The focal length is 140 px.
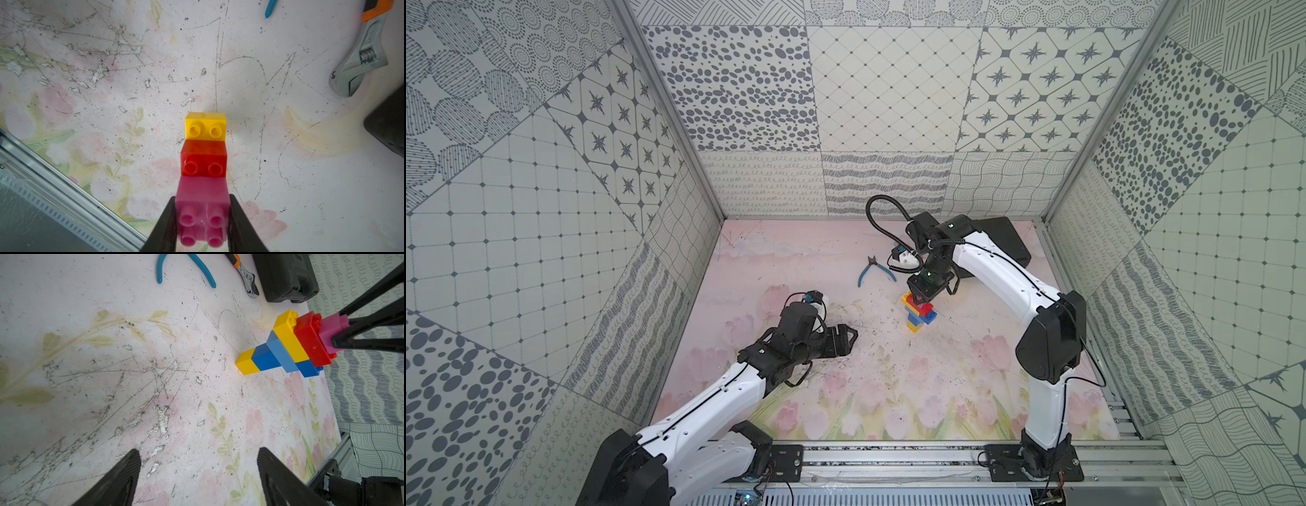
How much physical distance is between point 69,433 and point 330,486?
0.537 meters

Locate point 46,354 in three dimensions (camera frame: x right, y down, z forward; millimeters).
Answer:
(-152, -20, 141)

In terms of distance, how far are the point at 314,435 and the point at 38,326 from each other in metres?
0.599

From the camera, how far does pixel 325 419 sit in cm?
47.0

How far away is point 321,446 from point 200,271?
55.3 centimetres

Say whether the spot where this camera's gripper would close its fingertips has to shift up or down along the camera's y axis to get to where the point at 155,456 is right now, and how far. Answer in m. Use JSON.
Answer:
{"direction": "down", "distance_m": 0.044}

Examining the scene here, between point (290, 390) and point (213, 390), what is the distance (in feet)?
0.859

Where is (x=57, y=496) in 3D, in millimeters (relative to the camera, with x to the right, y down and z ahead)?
(-129, 103, 129)

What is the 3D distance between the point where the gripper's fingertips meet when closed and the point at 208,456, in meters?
0.139

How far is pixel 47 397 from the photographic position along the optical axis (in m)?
0.136

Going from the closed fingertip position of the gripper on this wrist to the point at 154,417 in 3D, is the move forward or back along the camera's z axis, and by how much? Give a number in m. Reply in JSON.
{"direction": "forward", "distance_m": 0.090}

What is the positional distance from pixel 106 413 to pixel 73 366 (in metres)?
0.058

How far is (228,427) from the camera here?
0.247m

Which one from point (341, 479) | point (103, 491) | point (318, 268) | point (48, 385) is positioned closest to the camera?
point (103, 491)

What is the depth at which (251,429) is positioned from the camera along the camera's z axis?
0.277 metres

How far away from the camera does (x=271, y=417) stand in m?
0.317

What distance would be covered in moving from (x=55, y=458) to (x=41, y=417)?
0.126ft

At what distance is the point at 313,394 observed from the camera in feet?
1.482

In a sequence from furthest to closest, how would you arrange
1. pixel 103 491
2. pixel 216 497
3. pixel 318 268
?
1. pixel 318 268
2. pixel 216 497
3. pixel 103 491

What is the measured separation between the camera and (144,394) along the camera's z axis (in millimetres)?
183

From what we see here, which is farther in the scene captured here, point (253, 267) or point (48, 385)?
point (253, 267)

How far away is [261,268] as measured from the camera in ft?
1.248

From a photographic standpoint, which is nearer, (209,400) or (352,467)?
(209,400)

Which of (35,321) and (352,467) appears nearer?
(35,321)

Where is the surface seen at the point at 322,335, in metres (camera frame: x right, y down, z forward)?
(0.149, -0.046, 0.171)

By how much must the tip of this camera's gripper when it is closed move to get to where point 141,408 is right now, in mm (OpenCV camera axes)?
(-73, -13, 83)

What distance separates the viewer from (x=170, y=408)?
0.650 feet
